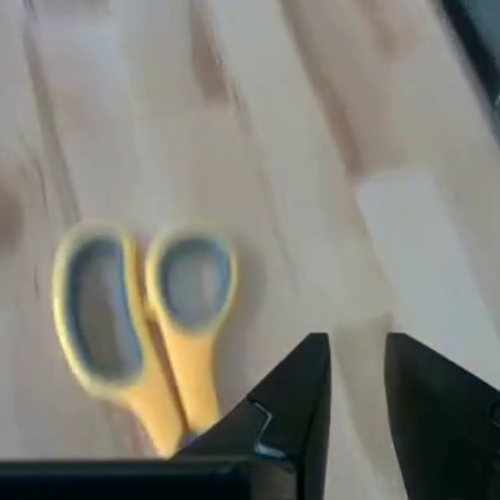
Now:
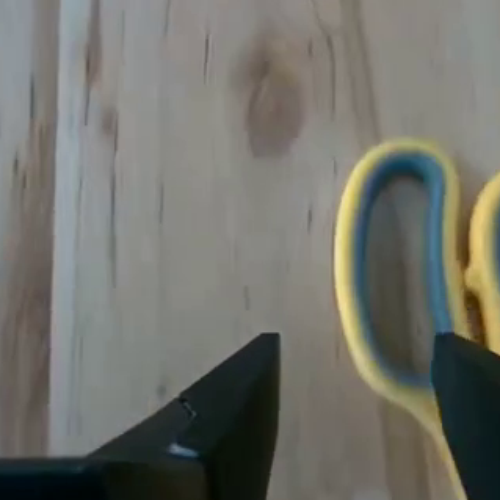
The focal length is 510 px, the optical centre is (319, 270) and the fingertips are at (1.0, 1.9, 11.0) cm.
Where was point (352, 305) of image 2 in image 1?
[69, 338]
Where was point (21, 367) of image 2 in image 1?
out of view
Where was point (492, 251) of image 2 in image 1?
[160, 290]
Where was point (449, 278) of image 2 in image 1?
[134, 310]
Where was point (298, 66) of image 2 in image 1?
[16, 185]
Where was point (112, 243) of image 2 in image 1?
out of view
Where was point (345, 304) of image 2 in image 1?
[64, 338]
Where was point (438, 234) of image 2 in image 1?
[123, 283]
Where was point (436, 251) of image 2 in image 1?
[124, 294]
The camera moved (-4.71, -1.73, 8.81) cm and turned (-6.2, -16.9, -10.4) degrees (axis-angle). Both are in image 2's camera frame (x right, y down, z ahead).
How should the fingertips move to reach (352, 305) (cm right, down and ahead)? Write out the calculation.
Same point in image 1: (69, 338)
Lens distortion: small
Corrected for the turn = (69, 338) rotated by (6.2, 16.9, 10.4) degrees = (234, 250)
Shift in x = 234 − 352 = -118 px
Pixels from centre = 234 − 319 = -85 px
Depth = (focal length × move right − pixels from centre × move ahead) / shift = (510 × (-4.71) − (-85) × 8.81) / (-118) = (-2402.1 − (-748.85)) / (-118) = -1653.25 / (-118) = 14.0 cm
Right of the camera = (x − centre x) × depth / focal length = (352 − 319) × 14.0 / 510 = 0.9 cm
Down from the camera = (y − centre y) × depth / focal length = (305 − 270) × 14.0 / 510 = 1.0 cm
Offset = (right, down, depth) − fingertips = (0.9, 1.0, 14.0) − (1.0, 1.9, 11.0) = (-0.1, -0.9, 3.0) cm
Between the fingers? no
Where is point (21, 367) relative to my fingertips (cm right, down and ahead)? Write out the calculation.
Same point in image 1: out of view, so can't triangulate
Estimated depth ≈ 13.9 cm
Right of the camera = (x − centre x) × depth / focal length = (21 − 319) × 13.9 / 510 = -8.1 cm
Down from the camera = (y − centre y) × depth / focal length = (367 − 270) × 13.9 / 510 = 2.6 cm
Offset = (right, down, depth) − fingertips = (-8.1, 2.6, 13.9) − (1.0, 1.9, 11.0) = (-9.1, 0.7, 2.9) cm
Between the fingers? no
